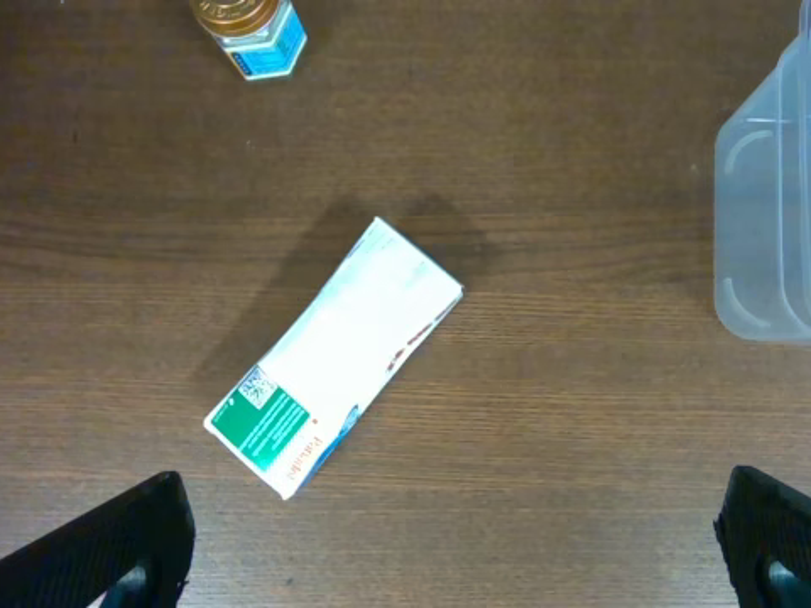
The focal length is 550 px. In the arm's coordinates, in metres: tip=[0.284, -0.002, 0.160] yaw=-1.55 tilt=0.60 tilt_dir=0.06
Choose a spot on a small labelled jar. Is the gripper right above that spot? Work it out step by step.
Small labelled jar: pixel (254, 26)
Spot straight below the gripper: (465, 426)
Error right in the image ~ -0.098 m
Error up in the image ~ 0.181 m
Image right, in the arm's axes = (cos(yaw), sin(yaw)) = (cos(-1.55), sin(-1.55)) = (0.021, -1.000)
Image up, in the arm's axes = (-sin(yaw), cos(yaw)) = (1.000, 0.021)
Move = error right * image right + error up * image up = -0.098 * (0.021, -1.000) + 0.181 * (1.000, 0.021) = (0.179, 0.102) m
New position = tip + move = (0.284, -0.002) + (0.179, 0.102) = (0.463, 0.100) m
Distance to move = sqrt(0.179**2 + 0.102**2) = 0.206 m
Lined up (within 0.02 m)? 0.206 >= 0.02, so no
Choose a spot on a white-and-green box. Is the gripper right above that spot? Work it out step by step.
White-and-green box: pixel (281, 421)
Spot straight below the gripper: (465, 426)
Error right in the image ~ -0.077 m
Error up in the image ~ 0.004 m
Image right, in the arm's axes = (cos(yaw), sin(yaw)) = (cos(-1.55), sin(-1.55)) = (0.021, -1.000)
Image up, in the arm's axes = (-sin(yaw), cos(yaw)) = (1.000, 0.021)
Move = error right * image right + error up * image up = -0.077 * (0.021, -1.000) + 0.004 * (1.000, 0.021) = (0.002, 0.077) m
New position = tip + move = (0.284, -0.002) + (0.002, 0.077) = (0.286, 0.075) m
Distance to move = sqrt(0.002**2 + 0.077**2) = 0.077 m
Lined up (within 0.02 m)? 0.077 >= 0.02, so no
